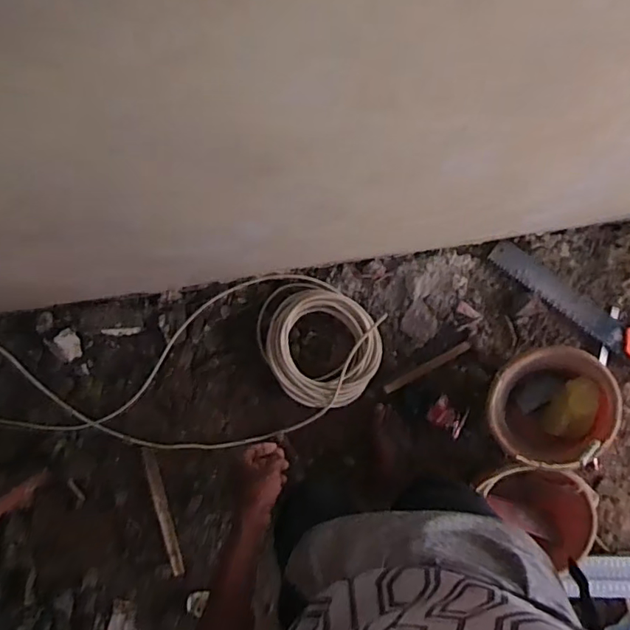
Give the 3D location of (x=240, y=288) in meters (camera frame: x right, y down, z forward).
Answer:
(-0.201, -0.071, 1.470)

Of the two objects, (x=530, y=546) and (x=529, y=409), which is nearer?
(x=530, y=546)

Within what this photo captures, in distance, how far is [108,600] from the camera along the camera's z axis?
1.402 meters

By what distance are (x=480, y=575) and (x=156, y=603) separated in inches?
44.51

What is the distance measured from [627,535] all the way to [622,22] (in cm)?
136.5

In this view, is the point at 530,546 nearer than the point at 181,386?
Yes

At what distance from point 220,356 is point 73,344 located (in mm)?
398

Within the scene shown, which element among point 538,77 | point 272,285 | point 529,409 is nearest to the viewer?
point 538,77

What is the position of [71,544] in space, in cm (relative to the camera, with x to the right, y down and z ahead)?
(-64.1, 60.2, 142.7)

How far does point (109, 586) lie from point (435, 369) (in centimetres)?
101.8

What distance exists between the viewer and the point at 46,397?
1561 millimetres

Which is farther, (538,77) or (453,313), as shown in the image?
(453,313)

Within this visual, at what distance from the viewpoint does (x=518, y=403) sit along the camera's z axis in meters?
1.353

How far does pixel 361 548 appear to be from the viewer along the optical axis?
2.018ft

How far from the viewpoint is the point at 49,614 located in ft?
4.614

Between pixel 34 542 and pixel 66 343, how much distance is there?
528 millimetres

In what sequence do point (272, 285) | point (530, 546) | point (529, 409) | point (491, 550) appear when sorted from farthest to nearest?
1. point (272, 285)
2. point (529, 409)
3. point (530, 546)
4. point (491, 550)

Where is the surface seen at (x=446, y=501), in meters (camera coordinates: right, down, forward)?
(0.214, 0.303, 0.883)

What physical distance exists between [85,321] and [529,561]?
4.065ft

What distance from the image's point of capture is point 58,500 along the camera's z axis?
1427 millimetres

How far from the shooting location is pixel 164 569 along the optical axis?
140.4 centimetres

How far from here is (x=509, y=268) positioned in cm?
143.7

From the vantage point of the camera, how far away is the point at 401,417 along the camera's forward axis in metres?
1.415
